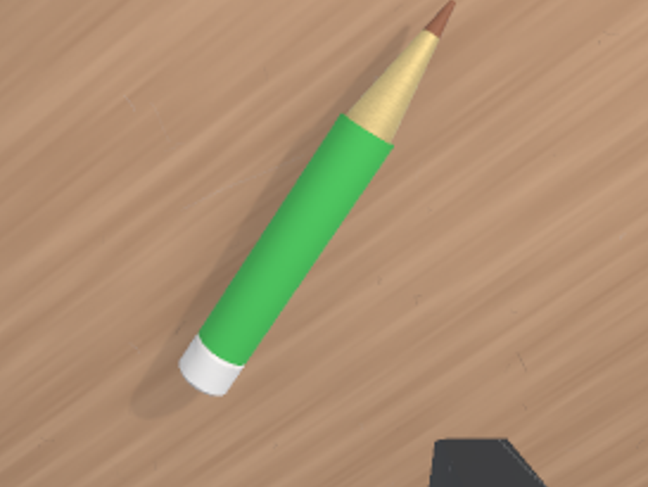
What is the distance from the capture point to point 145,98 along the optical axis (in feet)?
0.49

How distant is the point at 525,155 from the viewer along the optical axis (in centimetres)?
17.3

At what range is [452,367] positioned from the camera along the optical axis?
191 millimetres

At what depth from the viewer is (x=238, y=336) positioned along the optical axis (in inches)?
6.28

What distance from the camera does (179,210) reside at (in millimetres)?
159

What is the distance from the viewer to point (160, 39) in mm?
145

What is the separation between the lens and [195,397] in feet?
0.58

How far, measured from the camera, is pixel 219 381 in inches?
6.41

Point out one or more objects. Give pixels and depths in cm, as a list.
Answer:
- marker [307, 219]: 15.3 cm
